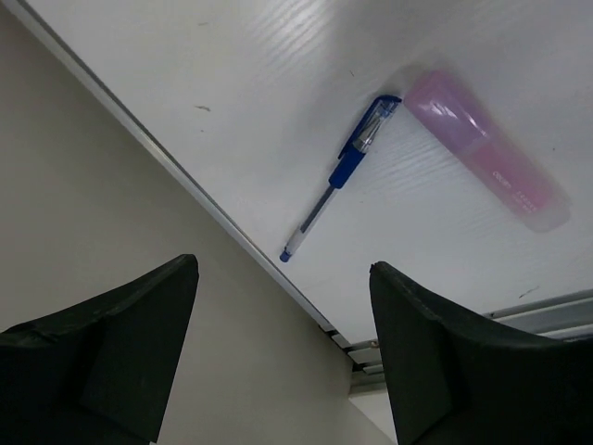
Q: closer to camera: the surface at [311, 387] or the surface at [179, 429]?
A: Between the surface at [311, 387] and the surface at [179, 429], the lens is nearest to the surface at [179, 429].
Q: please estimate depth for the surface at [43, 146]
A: From where the picture was taken, the surface at [43, 146] is about 0.244 m away.
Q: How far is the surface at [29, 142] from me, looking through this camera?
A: The camera depth at the surface at [29, 142] is 0.239 m.
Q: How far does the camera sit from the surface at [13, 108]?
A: The camera's distance to the surface at [13, 108] comes out to 0.237 m.
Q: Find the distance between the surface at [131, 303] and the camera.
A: The estimated depth of the surface at [131, 303] from the camera is 0.093 m.
